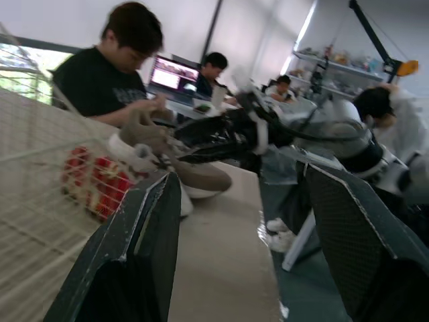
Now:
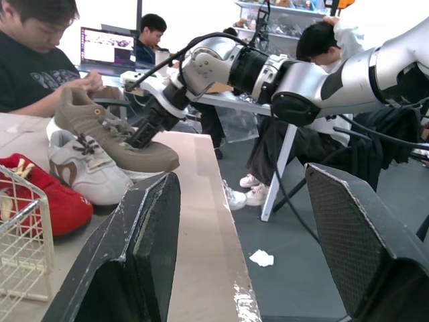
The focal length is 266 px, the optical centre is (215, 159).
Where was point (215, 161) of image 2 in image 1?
[259, 195]
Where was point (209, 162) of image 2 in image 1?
[253, 195]
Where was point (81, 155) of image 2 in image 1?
[155, 167]
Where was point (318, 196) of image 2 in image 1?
on the gripper
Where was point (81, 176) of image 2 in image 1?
hidden
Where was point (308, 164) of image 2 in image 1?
on the gripper
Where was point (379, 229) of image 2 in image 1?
on the gripper
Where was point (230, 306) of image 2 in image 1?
out of view
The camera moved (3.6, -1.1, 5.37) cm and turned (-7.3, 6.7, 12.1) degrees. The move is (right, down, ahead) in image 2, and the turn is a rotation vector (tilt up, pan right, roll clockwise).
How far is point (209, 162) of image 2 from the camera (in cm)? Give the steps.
Same point in image 1: (253, 195)
Lens distortion: small
With the camera's turn undone = (253, 195) rotated by (7.3, -6.7, -12.1) degrees = (225, 156)
Parallax in x = 225 - 209 = 16 px
Pixels from centre = 225 - 215 = 10 px
Depth = (focal length * move right - pixels from centre * move ahead) / parallax = (266 * 3.6 - 10 * 5.37) / 16 = (957.6 - 53.7) / 16 = 903.9 / 16 = 56.5 cm
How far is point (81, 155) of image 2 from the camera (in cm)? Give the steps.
Same point in image 1: (155, 167)
Lens distortion: small
With the camera's turn undone = (155, 167) rotated by (7.3, -6.7, -12.1) degrees = (121, 149)
Parallax in x = 121 - 81 = 40 px
Pixels from centre = 121 - 215 = -94 px
Depth = (focal length * move right - pixels from centre * move ahead) / parallax = (266 * 3.6 - (-94) * 5.37) / 40 = (957.6 - (-504.78)) / 40 = 1462.38 / 40 = 36.6 cm
